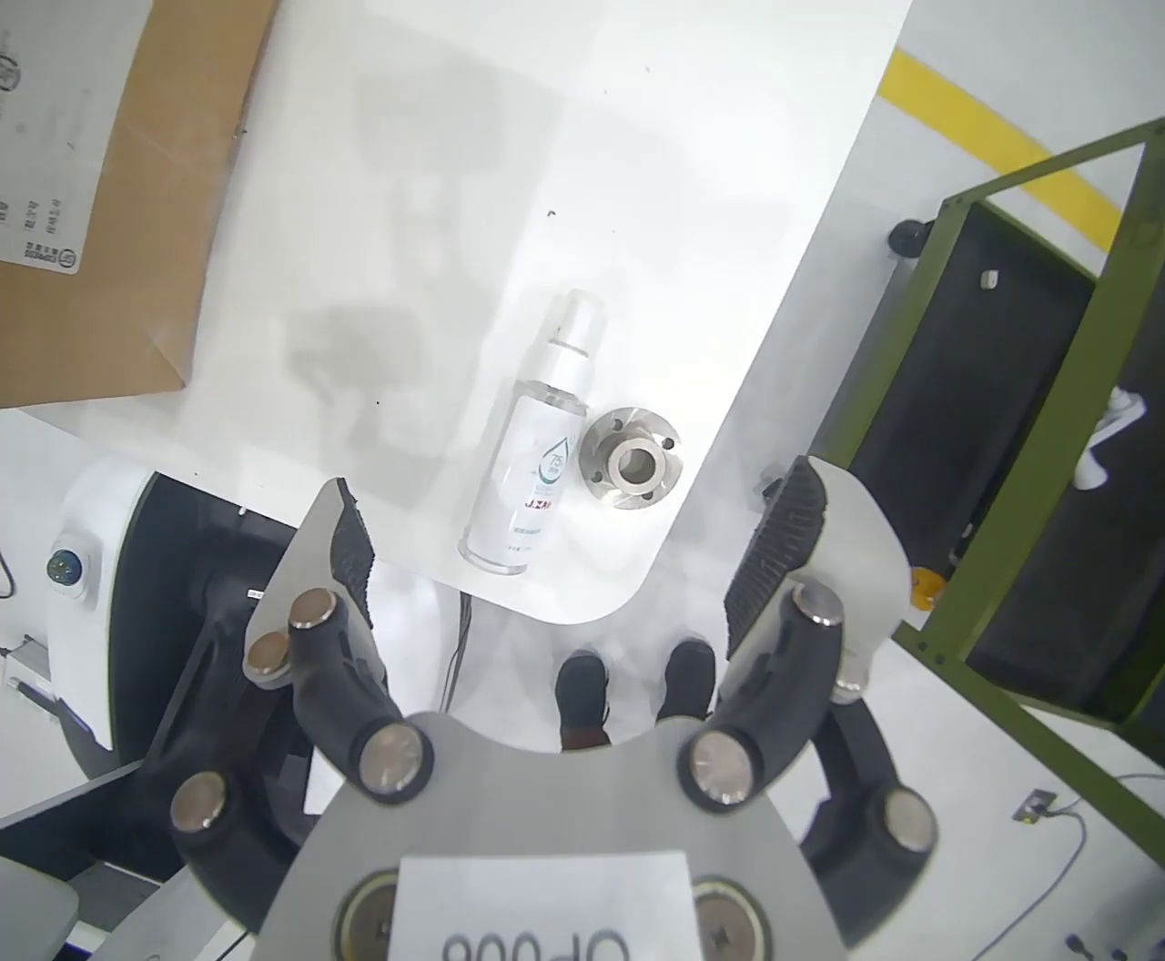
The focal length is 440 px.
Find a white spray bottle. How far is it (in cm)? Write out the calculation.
Position in the image: (537, 441)
Edge pixels: (490, 571), (590, 293)
Apparent size = √((590 − 490)² + (571 − 293)²) = 295 px
Actual size ≈ 15.6 cm
Depth = focal length × actual size / apparent size = 440 × 15.6 / 295 = 23.3 cm
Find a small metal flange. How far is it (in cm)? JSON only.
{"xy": [633, 457], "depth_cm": 22.9}
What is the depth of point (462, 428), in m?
0.245
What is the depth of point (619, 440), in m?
0.230
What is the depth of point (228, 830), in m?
0.058
